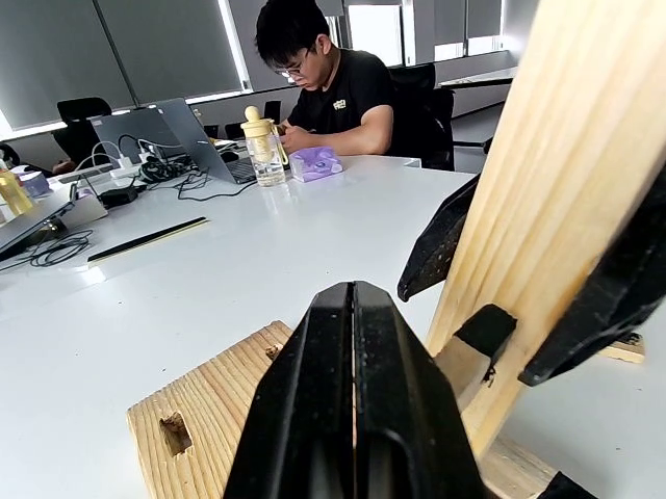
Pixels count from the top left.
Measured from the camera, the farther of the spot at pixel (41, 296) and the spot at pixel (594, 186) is the spot at pixel (41, 296).
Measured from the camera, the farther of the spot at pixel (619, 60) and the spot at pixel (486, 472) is the spot at pixel (486, 472).
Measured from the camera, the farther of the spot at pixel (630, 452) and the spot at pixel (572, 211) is the spot at pixel (630, 452).
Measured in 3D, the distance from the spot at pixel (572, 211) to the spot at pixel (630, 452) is 8.0 in.
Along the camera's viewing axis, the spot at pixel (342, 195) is 26.7 in out.
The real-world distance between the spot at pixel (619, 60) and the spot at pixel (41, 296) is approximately 26.7 in.
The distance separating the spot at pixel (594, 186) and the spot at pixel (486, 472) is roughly 6.3 in.
